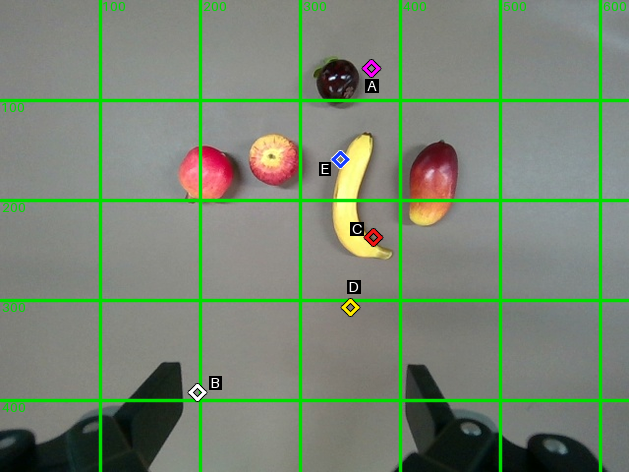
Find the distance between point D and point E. about 23.5 cm
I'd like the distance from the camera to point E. about 59.1 cm
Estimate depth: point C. about 60.2 cm
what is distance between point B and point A about 59.5 cm
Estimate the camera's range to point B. about 64.4 cm
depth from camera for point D about 61.7 cm
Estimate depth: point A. about 57.3 cm
